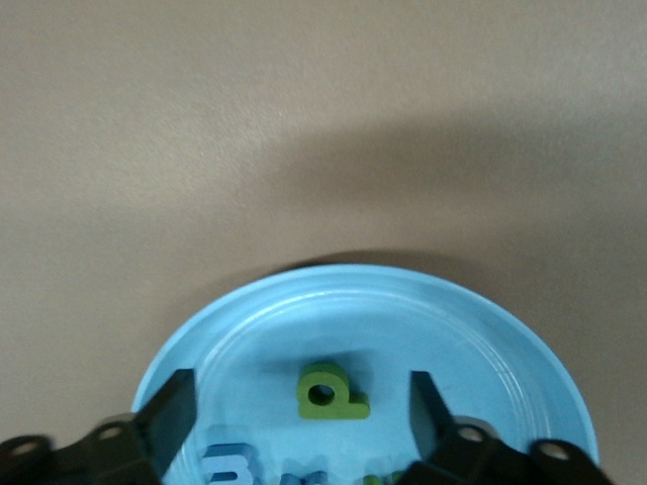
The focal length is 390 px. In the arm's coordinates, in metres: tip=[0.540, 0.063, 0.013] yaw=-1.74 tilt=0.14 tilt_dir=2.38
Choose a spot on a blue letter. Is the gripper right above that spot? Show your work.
Blue letter: pixel (230, 468)
Spot straight below the gripper: (304, 384)
Gap right in the image ~ -0.037 m
Gap up in the image ~ -0.048 m
Image right, in the arm's axes = (cos(yaw), sin(yaw)) = (cos(-1.74), sin(-1.74)) = (-0.168, -0.986)
Image up, in the arm's axes = (-sin(yaw), cos(yaw)) = (0.986, -0.168)
Move = gap right * image right + gap up * image up = -0.037 * (-0.168, -0.986) + (-0.048) * (0.986, -0.168) = (-0.041, 0.045) m
Goal = tip + move = (0.540, 0.063) + (-0.041, 0.045) = (0.499, 0.108) m
Distance to move = sqrt((-0.041)**2 + 0.045**2) = 0.061 m
Lined up (within 0.02 m)? 0.061 >= 0.02, so no
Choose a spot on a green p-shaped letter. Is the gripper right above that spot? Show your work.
Green p-shaped letter: pixel (329, 393)
Spot straight below the gripper: (304, 384)
Gap right in the image ~ 0.011 m
Gap up in the image ~ -0.008 m
Image right, in the arm's axes = (cos(yaw), sin(yaw)) = (cos(-1.74), sin(-1.74)) = (-0.168, -0.986)
Image up, in the arm's axes = (-sin(yaw), cos(yaw)) = (0.986, -0.168)
Move = gap right * image right + gap up * image up = 0.011 * (-0.168, -0.986) + (-0.008) * (0.986, -0.168) = (-0.010, -0.010) m
Goal = tip + move = (0.540, 0.063) + (-0.010, -0.010) = (0.530, 0.053) m
Distance to move = sqrt((-0.010)**2 + (-0.010)**2) = 0.014 m
Lined up (within 0.02 m)? 0.014 < 0.02, so yes
